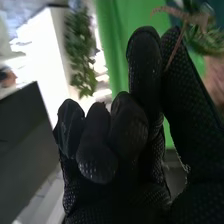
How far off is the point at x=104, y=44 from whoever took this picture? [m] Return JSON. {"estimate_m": 1.39}
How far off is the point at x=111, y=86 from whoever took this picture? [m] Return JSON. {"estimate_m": 1.48}
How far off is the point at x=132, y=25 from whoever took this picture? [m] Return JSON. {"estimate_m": 1.25}
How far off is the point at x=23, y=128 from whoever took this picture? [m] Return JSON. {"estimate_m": 0.67}
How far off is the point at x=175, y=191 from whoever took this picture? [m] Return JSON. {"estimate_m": 2.23}
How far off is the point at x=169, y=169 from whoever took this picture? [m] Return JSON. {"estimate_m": 2.50}
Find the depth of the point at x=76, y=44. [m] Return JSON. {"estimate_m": 2.44}
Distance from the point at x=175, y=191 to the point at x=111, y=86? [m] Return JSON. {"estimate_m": 1.82}
